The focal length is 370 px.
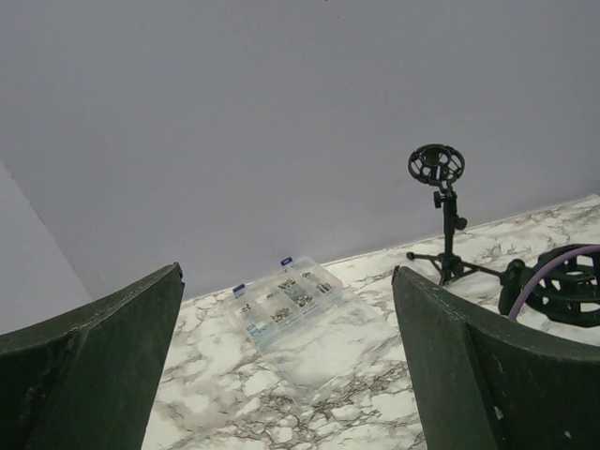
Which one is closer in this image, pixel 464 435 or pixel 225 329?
pixel 464 435

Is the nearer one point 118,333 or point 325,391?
point 118,333

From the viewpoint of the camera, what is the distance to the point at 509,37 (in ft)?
2.134

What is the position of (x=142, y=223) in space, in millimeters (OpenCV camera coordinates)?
(-307, -11, 701)

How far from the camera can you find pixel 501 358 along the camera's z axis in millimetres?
68

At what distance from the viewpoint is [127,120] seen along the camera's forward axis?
0.608 meters

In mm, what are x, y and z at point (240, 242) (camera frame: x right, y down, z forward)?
(-128, 26, 758)

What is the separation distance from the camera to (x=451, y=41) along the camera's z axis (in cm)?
63.7

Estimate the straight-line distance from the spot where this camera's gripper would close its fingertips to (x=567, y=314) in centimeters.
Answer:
35.9

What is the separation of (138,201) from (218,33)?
326mm

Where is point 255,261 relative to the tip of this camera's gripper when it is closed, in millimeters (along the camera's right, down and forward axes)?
(-94, 49, 637)

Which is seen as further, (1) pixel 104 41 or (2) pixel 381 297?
(2) pixel 381 297

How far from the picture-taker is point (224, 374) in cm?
60.8

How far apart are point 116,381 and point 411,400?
507mm

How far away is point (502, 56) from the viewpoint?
0.664m

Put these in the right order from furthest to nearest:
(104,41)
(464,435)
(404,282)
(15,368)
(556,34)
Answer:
(556,34) > (104,41) > (404,282) > (464,435) > (15,368)

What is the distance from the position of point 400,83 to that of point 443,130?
13.5cm

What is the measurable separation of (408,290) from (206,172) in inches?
23.66

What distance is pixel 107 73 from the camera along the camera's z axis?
569mm

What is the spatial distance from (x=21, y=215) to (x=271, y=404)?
513 mm

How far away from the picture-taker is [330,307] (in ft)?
2.284

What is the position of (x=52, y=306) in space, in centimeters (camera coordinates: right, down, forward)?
(-42.7, 13.1, 62.1)

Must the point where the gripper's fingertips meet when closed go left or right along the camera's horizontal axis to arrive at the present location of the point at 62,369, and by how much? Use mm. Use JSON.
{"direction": "left", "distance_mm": 44}

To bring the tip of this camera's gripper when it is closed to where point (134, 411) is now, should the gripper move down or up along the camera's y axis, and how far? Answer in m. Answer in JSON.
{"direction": "down", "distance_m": 0.035}

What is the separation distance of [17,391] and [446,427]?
0.095 meters

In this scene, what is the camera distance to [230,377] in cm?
60.3

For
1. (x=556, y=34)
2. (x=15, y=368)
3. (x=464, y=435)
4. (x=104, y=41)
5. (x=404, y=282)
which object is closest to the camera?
(x=15, y=368)
